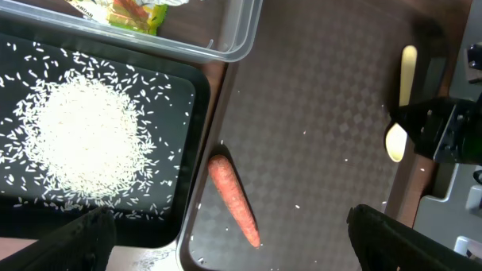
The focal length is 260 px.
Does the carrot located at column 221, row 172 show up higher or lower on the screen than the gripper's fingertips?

higher

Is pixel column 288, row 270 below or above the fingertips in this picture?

below

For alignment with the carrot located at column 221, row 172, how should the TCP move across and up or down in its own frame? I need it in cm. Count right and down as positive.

-0.8, 9.7

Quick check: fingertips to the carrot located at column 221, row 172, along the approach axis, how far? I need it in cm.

16.5

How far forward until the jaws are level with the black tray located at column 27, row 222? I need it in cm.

11.5

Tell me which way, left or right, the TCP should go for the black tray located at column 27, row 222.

left

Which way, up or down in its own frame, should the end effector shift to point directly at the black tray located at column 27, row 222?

down

